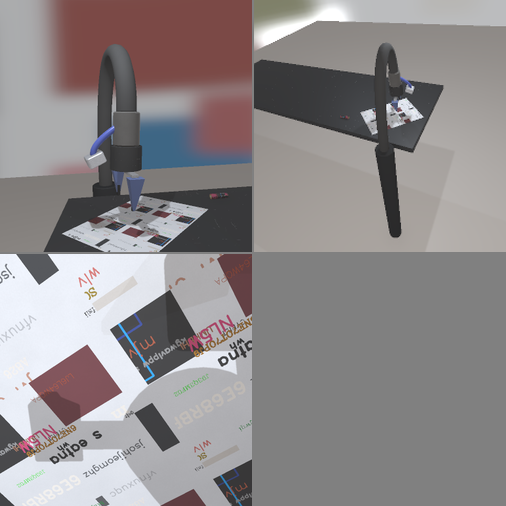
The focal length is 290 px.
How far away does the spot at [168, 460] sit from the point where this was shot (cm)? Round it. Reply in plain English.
Depth: 18 centimeters.
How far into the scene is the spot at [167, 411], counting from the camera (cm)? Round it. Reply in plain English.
I'd estimate 16 centimeters.
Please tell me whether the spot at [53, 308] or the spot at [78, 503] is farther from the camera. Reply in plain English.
The spot at [78, 503].
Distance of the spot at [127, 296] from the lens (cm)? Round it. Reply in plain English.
The depth is 14 centimeters.
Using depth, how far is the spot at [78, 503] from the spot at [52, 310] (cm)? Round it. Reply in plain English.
That's roughly 12 centimeters.
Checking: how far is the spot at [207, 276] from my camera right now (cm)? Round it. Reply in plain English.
Looks like 14 centimeters.
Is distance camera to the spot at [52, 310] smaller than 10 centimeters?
No.
